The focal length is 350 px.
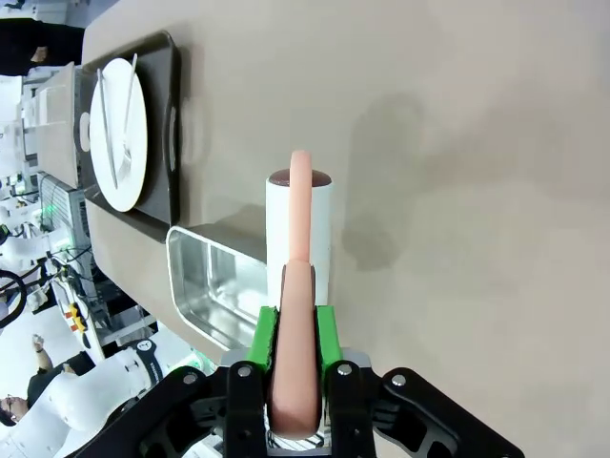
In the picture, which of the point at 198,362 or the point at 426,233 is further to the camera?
the point at 198,362

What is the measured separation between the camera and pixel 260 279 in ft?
1.26

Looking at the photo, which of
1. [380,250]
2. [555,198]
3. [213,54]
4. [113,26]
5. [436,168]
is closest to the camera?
[555,198]

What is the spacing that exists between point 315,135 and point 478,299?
0.19 metres

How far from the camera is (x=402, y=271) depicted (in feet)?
0.91

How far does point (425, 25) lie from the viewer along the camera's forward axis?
21.1 centimetres

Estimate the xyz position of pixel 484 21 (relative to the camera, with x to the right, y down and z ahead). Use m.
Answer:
(0.124, -0.148, 0.185)

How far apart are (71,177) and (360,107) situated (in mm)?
1665

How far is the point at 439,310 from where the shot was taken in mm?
264

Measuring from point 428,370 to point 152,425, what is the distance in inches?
10.34

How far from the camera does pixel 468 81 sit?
0.21 m

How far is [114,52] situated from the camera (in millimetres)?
432

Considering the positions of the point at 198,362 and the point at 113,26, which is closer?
the point at 113,26

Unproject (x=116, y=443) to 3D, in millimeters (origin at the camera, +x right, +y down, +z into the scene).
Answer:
(-50, 55, 69)

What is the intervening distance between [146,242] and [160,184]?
0.443 ft

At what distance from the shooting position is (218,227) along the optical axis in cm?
40.6

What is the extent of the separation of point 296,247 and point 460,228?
134mm

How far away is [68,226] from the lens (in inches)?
59.93

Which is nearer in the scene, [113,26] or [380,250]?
[380,250]

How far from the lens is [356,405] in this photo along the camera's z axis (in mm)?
89

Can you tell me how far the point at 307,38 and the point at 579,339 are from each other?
33.4 cm

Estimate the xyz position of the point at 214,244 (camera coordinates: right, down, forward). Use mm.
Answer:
(-91, 10, 334)

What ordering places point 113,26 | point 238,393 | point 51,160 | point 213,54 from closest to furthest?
point 238,393, point 213,54, point 113,26, point 51,160
